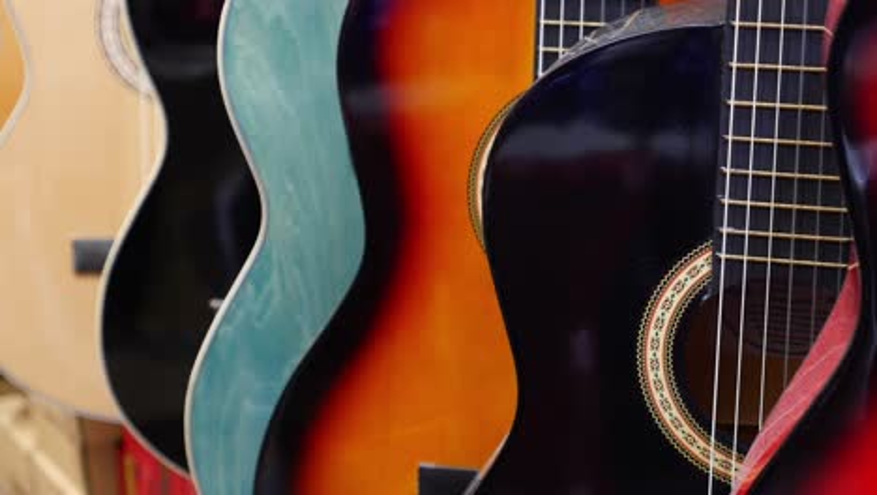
how long is the fret wire at (x=784, y=207) actually, not in the image
Round it. Answer: 2 inches
I'd like to know the distance between the sound hole at (x=754, y=347) and the fret wire at (x=784, y=207). Round it. Answer: 3 inches
Camera-to-fret wire at (x=784, y=207) range? Round it. Answer: 33 inches
Report the longest visible dimension of the sound hole at (x=754, y=347). Round it. Answer: 3 inches
